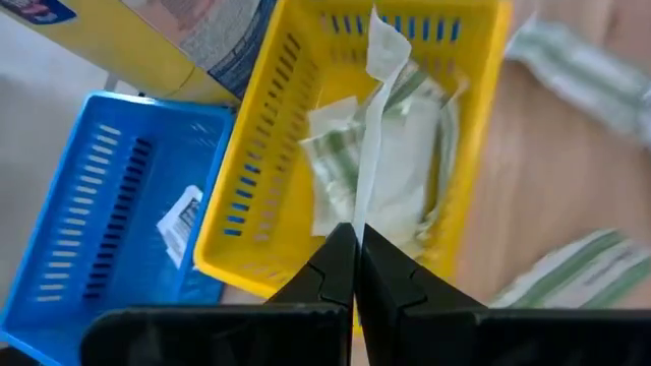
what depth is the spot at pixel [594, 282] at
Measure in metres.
About 0.152 metres
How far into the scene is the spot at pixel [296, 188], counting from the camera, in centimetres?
About 20.7 centimetres
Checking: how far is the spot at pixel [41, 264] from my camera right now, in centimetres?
About 19.5 centimetres
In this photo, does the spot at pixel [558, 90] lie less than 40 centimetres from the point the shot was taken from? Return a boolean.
True
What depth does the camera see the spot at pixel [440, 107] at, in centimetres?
About 17.5 centimetres
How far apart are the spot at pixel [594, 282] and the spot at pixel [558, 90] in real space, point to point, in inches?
About 3.8 inches
